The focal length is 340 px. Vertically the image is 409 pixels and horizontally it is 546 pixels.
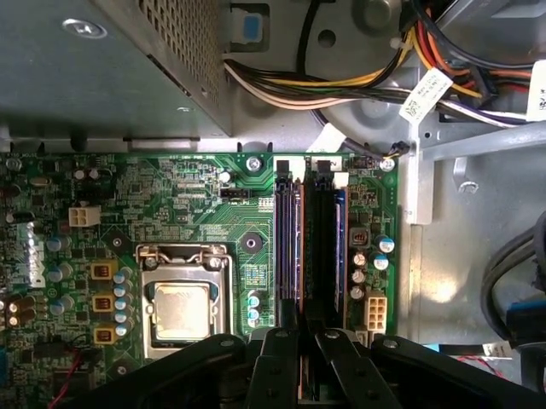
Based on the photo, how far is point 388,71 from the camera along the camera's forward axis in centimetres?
17.2

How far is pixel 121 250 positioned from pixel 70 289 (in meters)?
0.038

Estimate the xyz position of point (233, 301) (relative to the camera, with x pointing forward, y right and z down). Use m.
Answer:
(0.188, -0.022, 0.052)

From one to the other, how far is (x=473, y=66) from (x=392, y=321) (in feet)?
0.467

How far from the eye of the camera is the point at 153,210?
7.33 inches

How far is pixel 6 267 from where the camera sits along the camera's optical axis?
0.190 m

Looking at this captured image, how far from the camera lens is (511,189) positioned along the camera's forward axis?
0.201m

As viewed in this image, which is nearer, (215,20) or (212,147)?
(215,20)

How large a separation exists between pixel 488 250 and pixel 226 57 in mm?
188

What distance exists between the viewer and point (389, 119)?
0.192m

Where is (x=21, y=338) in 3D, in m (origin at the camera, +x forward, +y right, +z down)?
(0.193, -0.146, 0.076)

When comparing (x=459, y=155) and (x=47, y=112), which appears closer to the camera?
(x=47, y=112)

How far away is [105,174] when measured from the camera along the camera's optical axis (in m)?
0.185

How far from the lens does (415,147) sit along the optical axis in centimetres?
18.9

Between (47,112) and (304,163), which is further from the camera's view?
(304,163)

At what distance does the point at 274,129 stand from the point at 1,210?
0.160m

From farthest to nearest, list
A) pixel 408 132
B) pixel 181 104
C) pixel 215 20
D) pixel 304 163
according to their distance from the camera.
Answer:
pixel 408 132
pixel 304 163
pixel 215 20
pixel 181 104

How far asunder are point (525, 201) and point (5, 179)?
0.990 ft

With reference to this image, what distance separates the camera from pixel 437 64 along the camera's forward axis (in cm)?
14.9

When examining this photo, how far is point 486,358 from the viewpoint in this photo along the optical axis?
17.9 cm

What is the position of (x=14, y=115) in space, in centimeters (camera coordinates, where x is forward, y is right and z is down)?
(12.7, -9.9, -3.5)

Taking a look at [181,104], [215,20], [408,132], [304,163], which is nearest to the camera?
[181,104]

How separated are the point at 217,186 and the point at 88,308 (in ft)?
0.335
